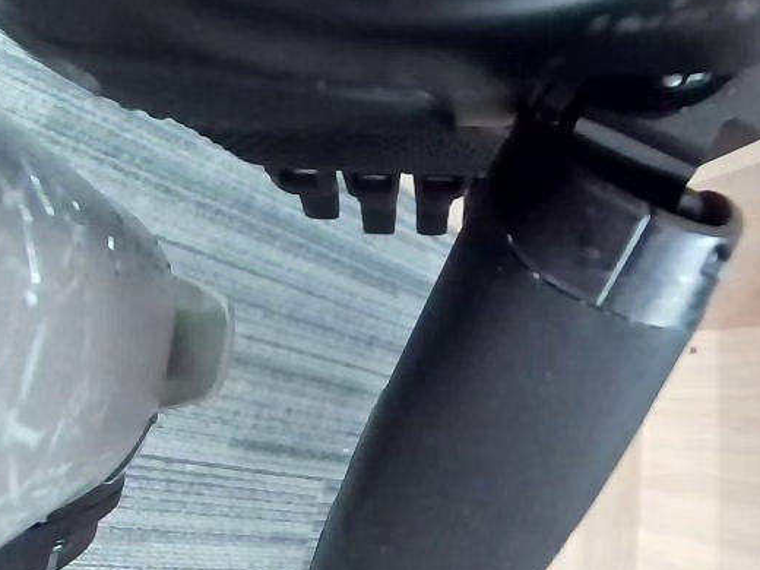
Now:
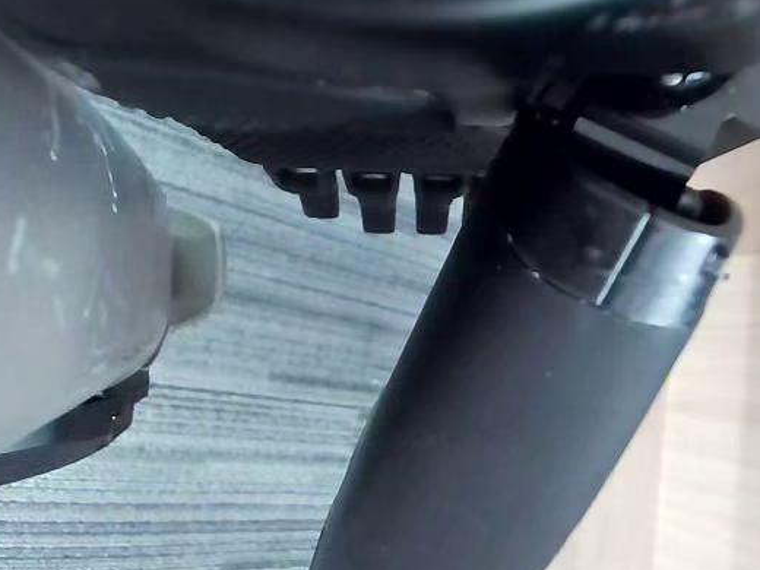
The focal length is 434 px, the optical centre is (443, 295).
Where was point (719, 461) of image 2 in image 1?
[697, 541]
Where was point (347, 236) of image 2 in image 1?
[326, 293]
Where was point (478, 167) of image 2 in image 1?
on the gripper
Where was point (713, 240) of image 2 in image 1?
on the gripper
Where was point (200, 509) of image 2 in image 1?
out of view
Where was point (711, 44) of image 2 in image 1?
on the gripper
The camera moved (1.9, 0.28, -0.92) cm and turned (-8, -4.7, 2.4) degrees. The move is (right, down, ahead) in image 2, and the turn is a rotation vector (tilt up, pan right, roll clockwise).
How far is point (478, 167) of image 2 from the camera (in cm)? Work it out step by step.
In image 1: it moves with the camera, so can't triangulate
Depth by eye ≈ 7.9 cm
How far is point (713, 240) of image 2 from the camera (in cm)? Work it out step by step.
In image 1: it moves with the camera, so can't triangulate
Depth by eye ≈ 4.6 cm
